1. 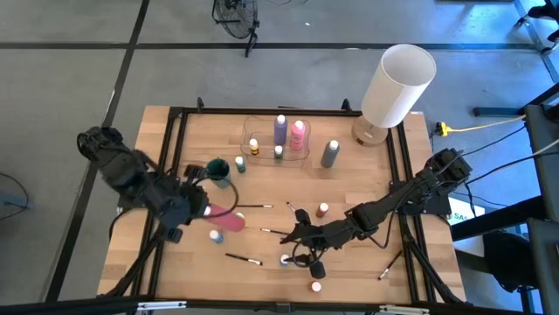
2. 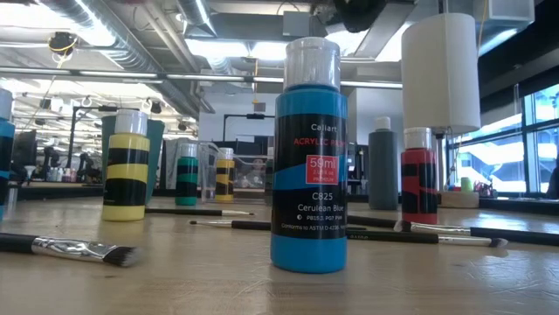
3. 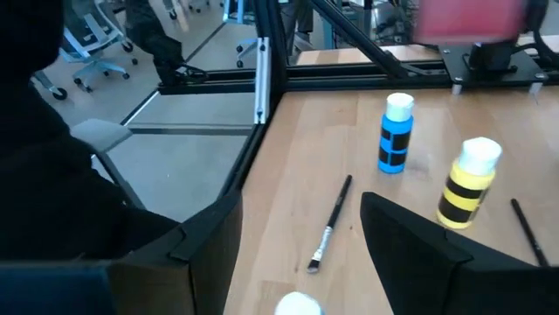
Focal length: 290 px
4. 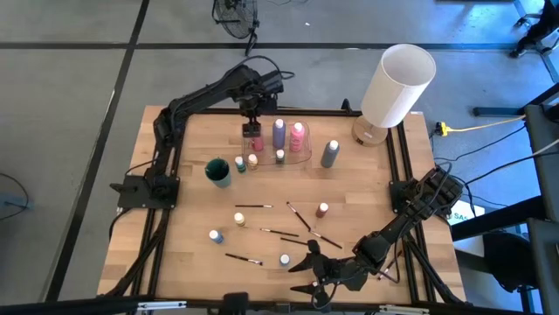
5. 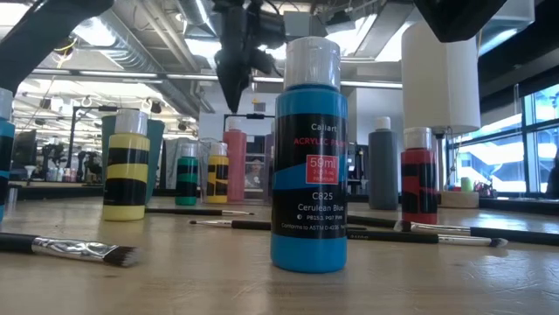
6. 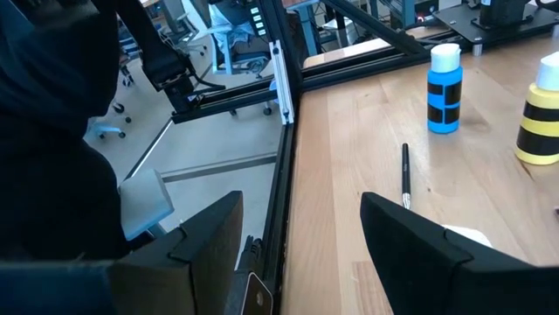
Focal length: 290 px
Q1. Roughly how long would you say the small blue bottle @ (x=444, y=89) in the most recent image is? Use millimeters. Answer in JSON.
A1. {"result_mm": 101}

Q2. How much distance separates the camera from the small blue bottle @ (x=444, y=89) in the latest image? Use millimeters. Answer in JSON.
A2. {"result_mm": 308}

